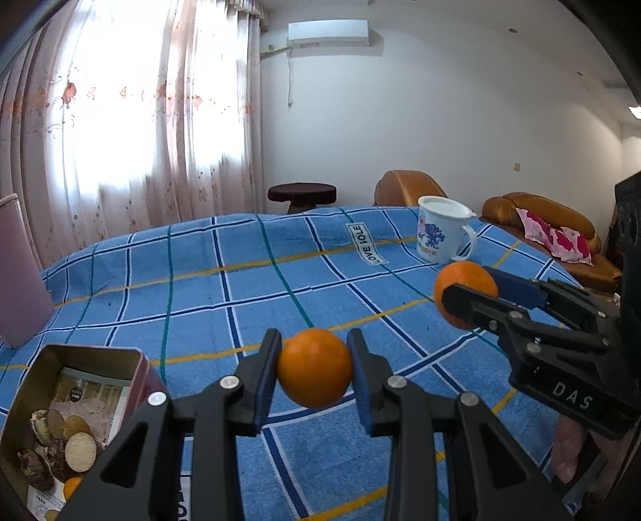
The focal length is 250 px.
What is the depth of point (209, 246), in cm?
34.8
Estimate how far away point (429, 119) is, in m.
1.884
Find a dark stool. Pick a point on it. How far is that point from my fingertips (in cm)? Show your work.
Where the fingertips would meet: pixel (312, 337), depth ≈ 13.1 cm
Dark stool: pixel (303, 196), depth ≈ 195.6 cm
Ahead = object depth - fingertip depth = 195.6 - 13.1 = 182.5 cm
Right of the fingertips ≈ -7.8 cm
Down from the fingertips ≈ -68.0 cm
Distance = √(ahead² + right² + down²) = √(182.5² + (-7.8)² + (-68.0)²) = 194.9 cm
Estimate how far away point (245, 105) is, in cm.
177.5
